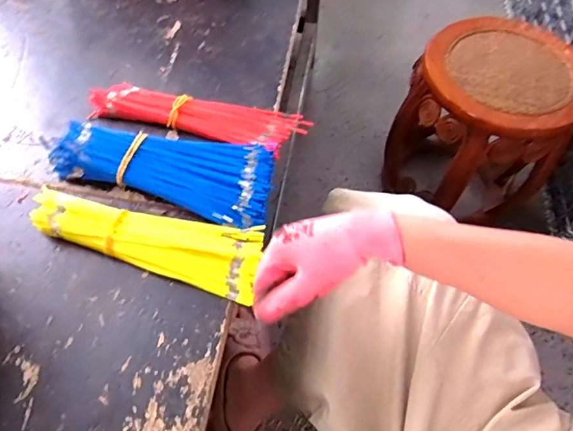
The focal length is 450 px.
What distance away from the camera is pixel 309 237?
1.261 feet

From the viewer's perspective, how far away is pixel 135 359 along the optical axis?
40.0 cm

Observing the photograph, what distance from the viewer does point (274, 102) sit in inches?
22.75

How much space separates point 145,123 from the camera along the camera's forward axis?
54.9cm

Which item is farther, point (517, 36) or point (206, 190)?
point (517, 36)

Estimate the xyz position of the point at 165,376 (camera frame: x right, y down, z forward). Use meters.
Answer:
(-0.108, 0.144, 0.392)

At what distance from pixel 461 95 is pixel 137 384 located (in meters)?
0.74

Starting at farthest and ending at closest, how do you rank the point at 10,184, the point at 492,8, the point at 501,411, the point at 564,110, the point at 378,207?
the point at 492,8
the point at 564,110
the point at 378,207
the point at 10,184
the point at 501,411

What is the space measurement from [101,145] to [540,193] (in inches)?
38.82

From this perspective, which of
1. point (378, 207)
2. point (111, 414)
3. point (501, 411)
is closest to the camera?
point (111, 414)

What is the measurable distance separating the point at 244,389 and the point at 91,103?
0.48 meters

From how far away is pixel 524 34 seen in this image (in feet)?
3.08

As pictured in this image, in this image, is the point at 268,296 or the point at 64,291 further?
the point at 64,291

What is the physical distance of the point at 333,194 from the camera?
24.90 inches

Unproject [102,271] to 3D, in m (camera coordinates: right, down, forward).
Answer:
(-0.186, 0.056, 0.444)

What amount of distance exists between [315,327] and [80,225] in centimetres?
28.1

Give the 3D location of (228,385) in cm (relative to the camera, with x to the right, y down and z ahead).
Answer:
(-9.6, 27.8, 71.8)

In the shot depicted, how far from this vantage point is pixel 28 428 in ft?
1.21

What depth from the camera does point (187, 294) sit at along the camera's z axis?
1.428ft

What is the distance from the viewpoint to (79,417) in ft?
1.23

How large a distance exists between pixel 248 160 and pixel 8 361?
30.2cm

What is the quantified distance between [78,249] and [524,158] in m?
0.79

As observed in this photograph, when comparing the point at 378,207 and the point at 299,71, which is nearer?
the point at 378,207
